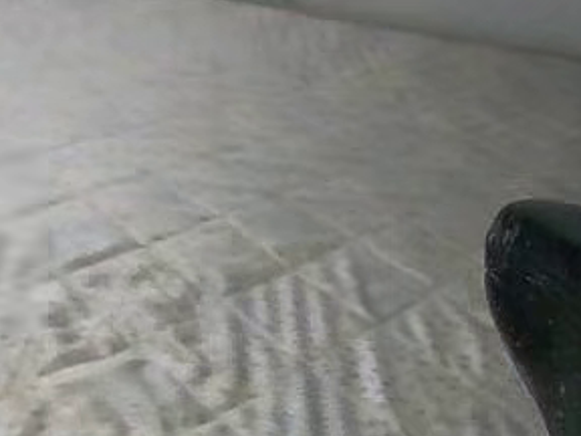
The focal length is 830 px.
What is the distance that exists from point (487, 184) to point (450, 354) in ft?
1.131

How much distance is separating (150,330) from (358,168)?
0.400 metres

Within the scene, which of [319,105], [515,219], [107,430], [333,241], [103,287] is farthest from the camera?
[319,105]

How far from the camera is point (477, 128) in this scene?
1.170 m

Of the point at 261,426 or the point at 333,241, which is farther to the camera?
the point at 333,241

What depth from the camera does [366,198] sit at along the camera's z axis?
91.8 cm

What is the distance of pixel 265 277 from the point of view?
2.469ft

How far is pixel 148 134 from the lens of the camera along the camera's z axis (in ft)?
3.057

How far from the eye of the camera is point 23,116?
903 millimetres

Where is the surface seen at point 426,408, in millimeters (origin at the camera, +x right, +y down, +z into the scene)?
(102, 146, 657)

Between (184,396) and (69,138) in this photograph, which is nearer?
(184,396)

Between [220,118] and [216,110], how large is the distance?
20mm

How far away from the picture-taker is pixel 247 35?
4.218 feet

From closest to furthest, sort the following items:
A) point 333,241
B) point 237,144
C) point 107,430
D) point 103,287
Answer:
point 107,430 < point 103,287 < point 333,241 < point 237,144

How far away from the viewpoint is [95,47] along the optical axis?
111.5 cm

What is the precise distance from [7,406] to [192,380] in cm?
13.8

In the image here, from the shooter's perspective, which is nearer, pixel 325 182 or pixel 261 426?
pixel 261 426

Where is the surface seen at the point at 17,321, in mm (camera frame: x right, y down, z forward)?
(-214, 82, 625)

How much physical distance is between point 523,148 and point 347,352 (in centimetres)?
55.9

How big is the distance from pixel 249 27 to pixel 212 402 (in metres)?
0.846

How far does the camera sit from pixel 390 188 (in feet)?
3.130

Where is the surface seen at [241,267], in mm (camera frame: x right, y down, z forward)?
(-47, 45, 755)

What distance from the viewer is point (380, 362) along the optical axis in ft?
2.265
